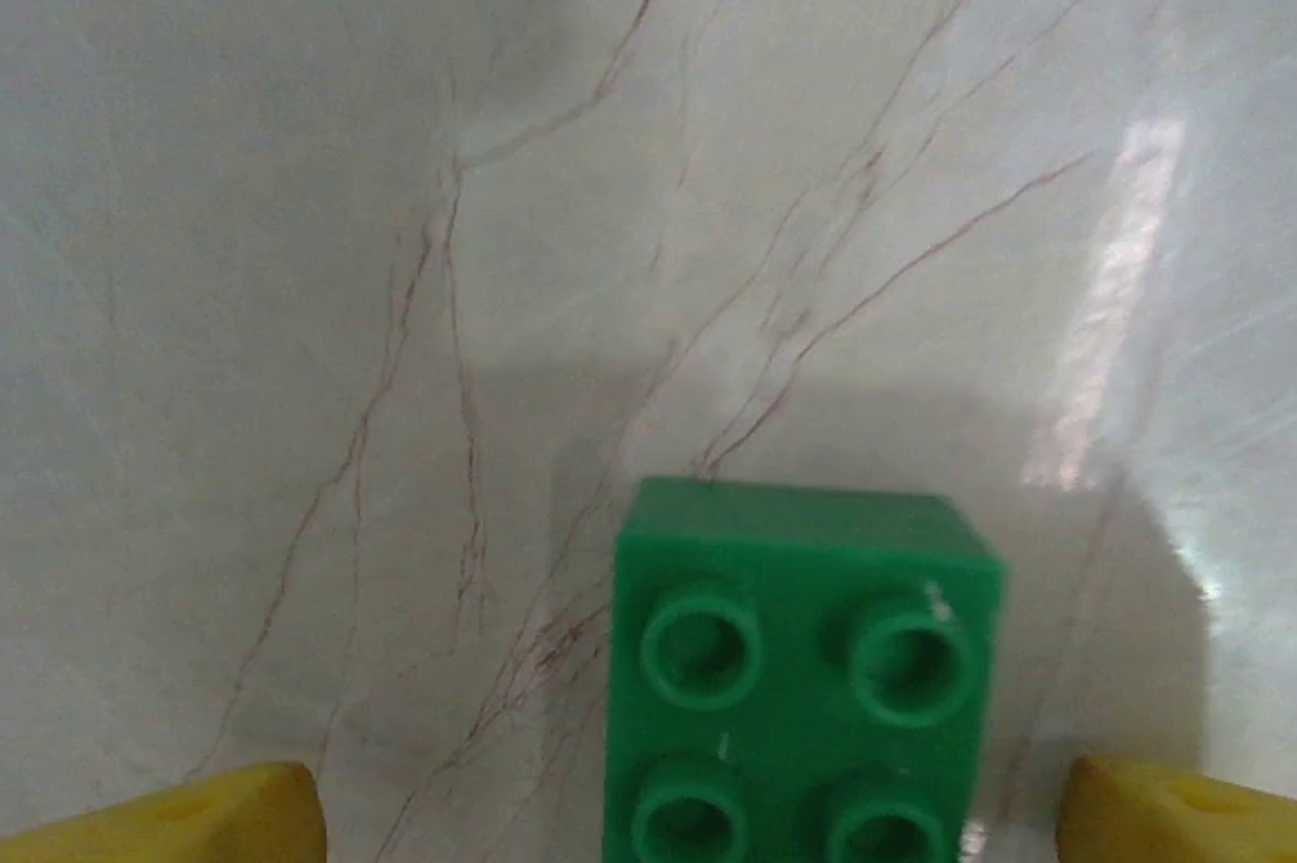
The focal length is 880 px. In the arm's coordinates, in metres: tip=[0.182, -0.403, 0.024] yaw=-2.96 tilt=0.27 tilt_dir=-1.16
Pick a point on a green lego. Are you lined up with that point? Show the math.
Green lego: at (799, 674)
Going straight down, the gripper lands at: (688, 809)
Offset right in the picture ≈ 0.009 m
Offset up in the picture ≈ 0.023 m
Picture right, in the arm's axes = (cos(yaw), sin(yaw)) = (cos(-2.96), sin(-2.96)) = (-0.984, -0.181)
Picture up, in the arm's axes = (-sin(yaw), cos(yaw)) = (0.181, -0.984)
Move = offset right · picture right + offset up · picture up = 0.009 · (-0.984, -0.181) + 0.023 · (0.181, -0.984) = (-0.005, -0.024) m
Goal = tip + move = (0.182, -0.403) + (-0.005, -0.024) = (0.177, -0.427) m
Distance to move = √((-0.005)² + (-0.024)²) = 0.025 m
Lined up (within 0.02 m)? 0.025 ≥ 0.02, so no
